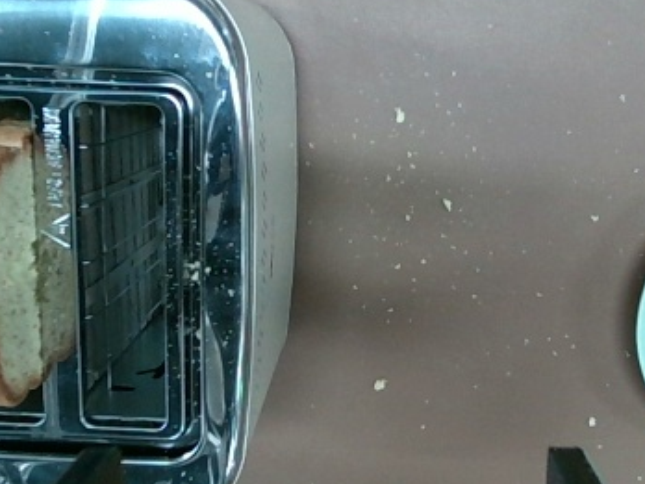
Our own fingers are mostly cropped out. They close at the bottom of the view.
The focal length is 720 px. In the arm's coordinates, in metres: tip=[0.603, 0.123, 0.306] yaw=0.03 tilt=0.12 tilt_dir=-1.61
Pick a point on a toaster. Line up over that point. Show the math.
Toaster: at (151, 80)
Going straight down, the gripper lands at: (370, 187)
Error right in the picture ≈ -0.079 m
Error up in the picture ≈ 0.080 m
Picture right, in the arm's axes = (cos(yaw), sin(yaw)) = (cos(0.03), sin(0.03)) = (1.000, 0.030)
Picture up, in the arm's axes = (-sin(yaw), cos(yaw)) = (-0.030, 1.000)
Move = error right × picture right + error up × picture up = -0.079 × (1.000, 0.030) + 0.080 × (-0.030, 1.000) = (-0.081, 0.078) m
New position = tip + move = (0.603, 0.123) + (-0.081, 0.078) = (0.522, 0.201) m
Length of the move = √((-0.081)² + 0.078²) = 0.112 m
Lined up before the move (within 0.02 m)? 0.112 ≥ 0.02, so no
